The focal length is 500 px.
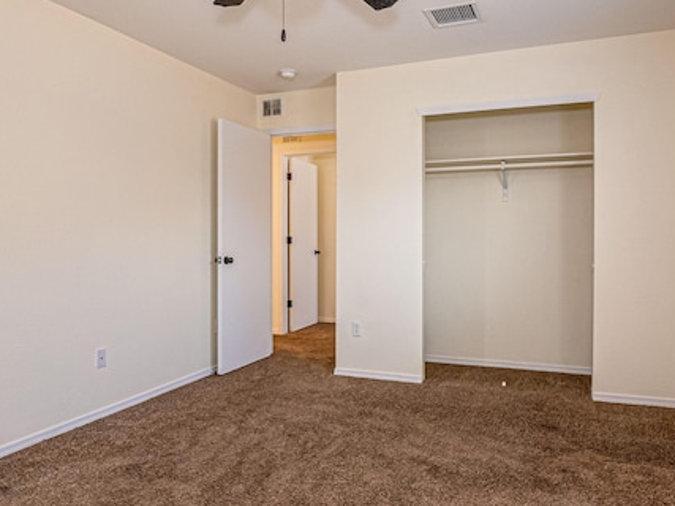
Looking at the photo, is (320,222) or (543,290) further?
(320,222)

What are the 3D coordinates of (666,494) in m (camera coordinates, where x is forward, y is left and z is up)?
(2.19, -1.45, -1.06)

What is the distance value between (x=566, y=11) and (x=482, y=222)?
6.26 ft

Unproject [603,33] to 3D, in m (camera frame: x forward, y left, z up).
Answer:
(3.33, -1.81, 1.49)

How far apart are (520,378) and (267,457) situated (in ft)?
7.67

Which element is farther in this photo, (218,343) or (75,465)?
(218,343)

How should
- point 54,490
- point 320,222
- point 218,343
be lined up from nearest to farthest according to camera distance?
1. point 54,490
2. point 218,343
3. point 320,222

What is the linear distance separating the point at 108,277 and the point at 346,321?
1.86 metres

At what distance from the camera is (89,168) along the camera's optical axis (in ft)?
10.6

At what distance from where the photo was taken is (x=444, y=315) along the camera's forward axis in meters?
4.66

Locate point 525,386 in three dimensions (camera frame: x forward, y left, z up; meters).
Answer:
(3.85, -1.46, -1.03)

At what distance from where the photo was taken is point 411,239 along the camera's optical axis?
3.99m

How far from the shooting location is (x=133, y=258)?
3.56m

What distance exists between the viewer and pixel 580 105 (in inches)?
157

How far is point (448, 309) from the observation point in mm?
4646

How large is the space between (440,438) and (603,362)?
143 cm

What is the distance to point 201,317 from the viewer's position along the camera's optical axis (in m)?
4.23

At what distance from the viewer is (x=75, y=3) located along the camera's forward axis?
2.98 meters

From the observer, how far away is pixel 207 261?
4292 mm

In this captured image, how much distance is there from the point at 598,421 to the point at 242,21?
3.35 m

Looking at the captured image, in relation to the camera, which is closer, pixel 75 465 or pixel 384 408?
pixel 75 465

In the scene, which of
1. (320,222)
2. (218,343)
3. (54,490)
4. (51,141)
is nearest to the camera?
(54,490)

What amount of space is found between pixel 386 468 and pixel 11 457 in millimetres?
1958
